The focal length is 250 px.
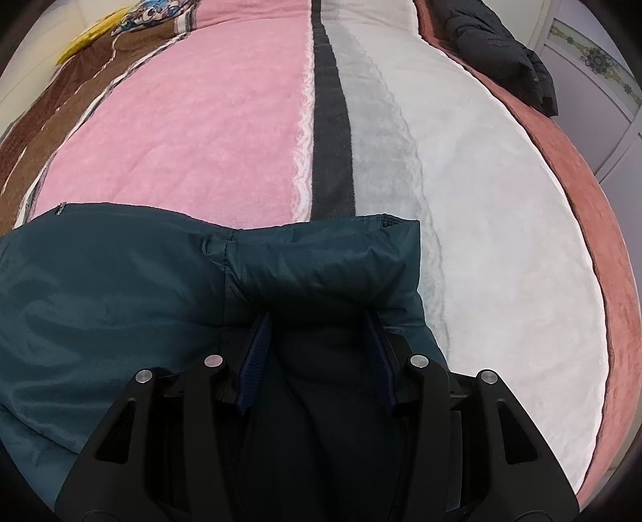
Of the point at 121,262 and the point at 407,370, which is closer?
the point at 407,370

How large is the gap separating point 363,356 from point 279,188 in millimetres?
105

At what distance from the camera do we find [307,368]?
0.348 feet

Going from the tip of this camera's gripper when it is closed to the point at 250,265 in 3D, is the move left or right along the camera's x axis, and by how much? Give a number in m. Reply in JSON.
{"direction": "left", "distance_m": 0.030}

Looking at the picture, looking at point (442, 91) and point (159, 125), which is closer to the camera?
point (159, 125)

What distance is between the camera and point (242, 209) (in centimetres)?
13.4

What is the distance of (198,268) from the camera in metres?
0.11

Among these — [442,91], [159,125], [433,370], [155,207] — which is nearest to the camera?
[433,370]

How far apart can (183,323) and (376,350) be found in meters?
0.09

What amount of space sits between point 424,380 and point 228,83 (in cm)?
29.3

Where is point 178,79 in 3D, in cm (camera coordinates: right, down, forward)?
(-18.3, -23.3, 21.3)

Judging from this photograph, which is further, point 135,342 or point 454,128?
point 454,128

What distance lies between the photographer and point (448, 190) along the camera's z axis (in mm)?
151

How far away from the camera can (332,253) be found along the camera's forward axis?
95mm

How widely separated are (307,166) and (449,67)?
427 millimetres

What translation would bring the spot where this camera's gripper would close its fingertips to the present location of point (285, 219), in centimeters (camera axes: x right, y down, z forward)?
(-1.9, -5.8, 0.3)

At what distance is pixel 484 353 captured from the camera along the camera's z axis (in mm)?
107

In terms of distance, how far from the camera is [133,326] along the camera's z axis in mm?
91

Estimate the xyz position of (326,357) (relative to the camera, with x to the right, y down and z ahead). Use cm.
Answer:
(0.4, 4.7, 10.8)

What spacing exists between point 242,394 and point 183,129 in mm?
204

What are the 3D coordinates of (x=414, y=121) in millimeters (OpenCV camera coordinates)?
(87, -123, 184)

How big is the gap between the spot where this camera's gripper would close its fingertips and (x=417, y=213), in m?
0.09

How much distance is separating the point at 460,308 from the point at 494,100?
0.40 metres

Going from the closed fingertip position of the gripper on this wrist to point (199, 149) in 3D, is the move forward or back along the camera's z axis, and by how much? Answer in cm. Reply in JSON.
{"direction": "forward", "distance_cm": 2.5}

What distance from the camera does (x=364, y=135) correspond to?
16.7 cm

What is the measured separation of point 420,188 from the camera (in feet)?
0.49

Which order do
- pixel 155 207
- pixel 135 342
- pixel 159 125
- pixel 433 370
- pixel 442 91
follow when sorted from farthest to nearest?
pixel 442 91
pixel 159 125
pixel 155 207
pixel 135 342
pixel 433 370
